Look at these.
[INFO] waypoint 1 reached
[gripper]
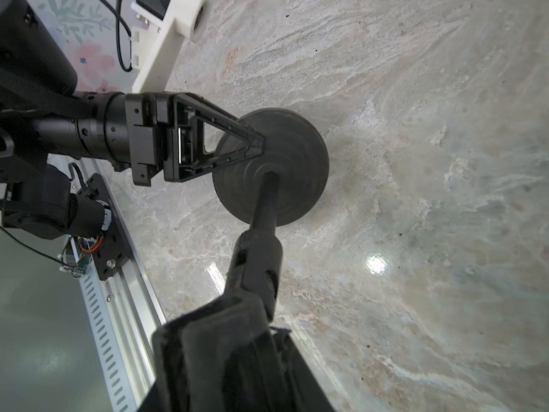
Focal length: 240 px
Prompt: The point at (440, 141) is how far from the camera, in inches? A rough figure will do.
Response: About 11 inches.

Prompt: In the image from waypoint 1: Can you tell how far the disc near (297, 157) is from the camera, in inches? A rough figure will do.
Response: About 9 inches.

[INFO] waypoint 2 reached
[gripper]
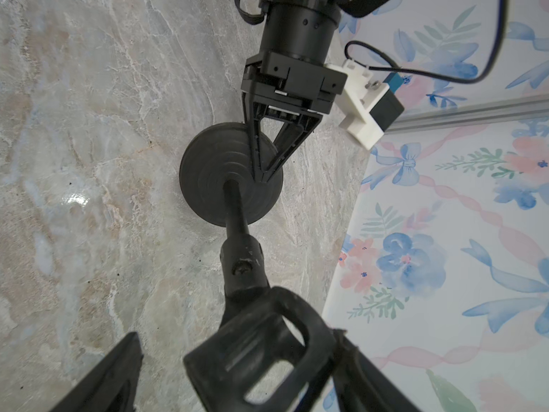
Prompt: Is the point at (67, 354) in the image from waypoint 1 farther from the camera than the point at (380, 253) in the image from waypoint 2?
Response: Nope.

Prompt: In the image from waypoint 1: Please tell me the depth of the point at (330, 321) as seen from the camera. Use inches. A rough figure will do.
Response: About 10 inches.

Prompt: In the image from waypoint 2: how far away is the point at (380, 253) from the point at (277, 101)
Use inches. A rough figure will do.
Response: About 23 inches.

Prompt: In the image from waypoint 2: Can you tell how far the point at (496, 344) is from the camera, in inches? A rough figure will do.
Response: About 20 inches.

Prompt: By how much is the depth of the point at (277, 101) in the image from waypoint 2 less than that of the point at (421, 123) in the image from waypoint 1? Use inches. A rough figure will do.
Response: 4 inches.

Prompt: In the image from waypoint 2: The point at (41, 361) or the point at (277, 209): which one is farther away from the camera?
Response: The point at (277, 209).

